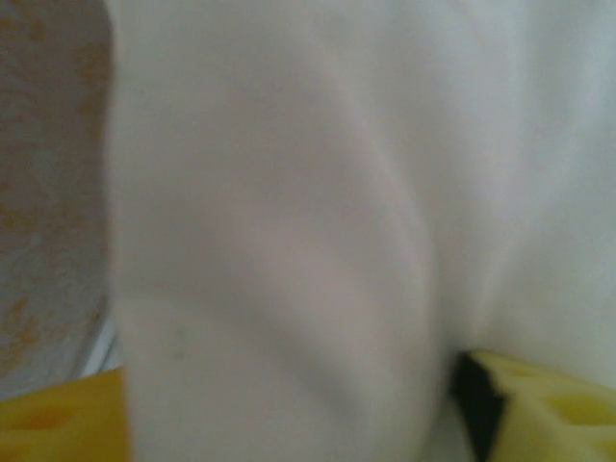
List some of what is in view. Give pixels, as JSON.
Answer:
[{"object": "white shirt", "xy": [289, 211]}]

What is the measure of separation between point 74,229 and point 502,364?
190 millimetres

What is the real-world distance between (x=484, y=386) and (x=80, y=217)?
0.19 metres

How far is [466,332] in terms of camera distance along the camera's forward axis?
0.09 metres

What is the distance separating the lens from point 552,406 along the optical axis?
6.8cm

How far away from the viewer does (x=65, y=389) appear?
0.08m

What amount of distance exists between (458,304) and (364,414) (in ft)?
0.12

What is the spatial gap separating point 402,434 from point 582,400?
0.04 metres

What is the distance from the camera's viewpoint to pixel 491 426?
0.256 ft

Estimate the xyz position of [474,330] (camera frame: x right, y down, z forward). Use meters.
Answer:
(0.043, 0.025, 0.093)

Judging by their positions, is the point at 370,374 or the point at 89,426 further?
the point at 370,374

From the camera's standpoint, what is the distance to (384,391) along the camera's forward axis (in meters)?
0.09

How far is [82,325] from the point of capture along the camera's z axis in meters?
0.22

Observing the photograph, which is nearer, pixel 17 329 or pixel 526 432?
pixel 526 432

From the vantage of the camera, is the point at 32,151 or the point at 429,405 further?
the point at 32,151

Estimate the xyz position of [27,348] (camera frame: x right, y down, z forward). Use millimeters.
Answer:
(-143, 61, 194)

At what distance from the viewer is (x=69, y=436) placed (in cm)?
6.1

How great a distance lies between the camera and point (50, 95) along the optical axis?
14.0 cm
